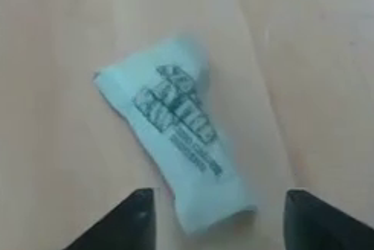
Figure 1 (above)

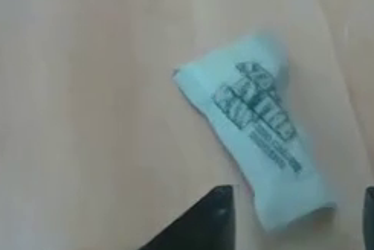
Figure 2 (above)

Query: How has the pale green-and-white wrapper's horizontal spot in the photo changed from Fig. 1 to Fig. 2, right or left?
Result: Right.
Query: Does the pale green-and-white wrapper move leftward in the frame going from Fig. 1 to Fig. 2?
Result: No.
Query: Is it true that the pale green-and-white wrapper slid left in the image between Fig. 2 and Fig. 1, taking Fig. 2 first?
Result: Yes.
